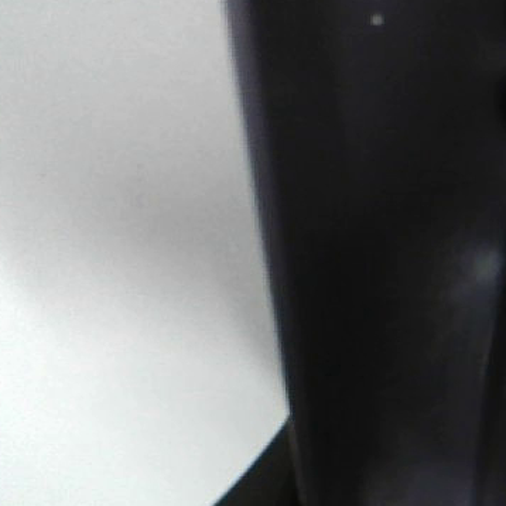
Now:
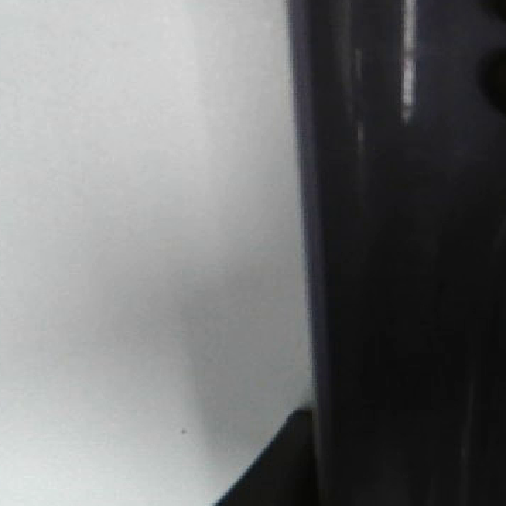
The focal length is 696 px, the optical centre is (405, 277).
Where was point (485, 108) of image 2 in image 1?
moved
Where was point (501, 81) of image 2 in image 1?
moved
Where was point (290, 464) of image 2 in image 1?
on the gripper
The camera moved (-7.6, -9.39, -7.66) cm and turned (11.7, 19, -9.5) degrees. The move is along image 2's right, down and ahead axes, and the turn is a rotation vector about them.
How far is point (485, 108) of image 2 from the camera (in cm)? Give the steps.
In image 1: it moved, so can't triangulate
Depth ≈ 11.2 cm
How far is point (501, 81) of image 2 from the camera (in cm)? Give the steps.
In image 1: it moved, so can't triangulate
Depth ≈ 10.8 cm
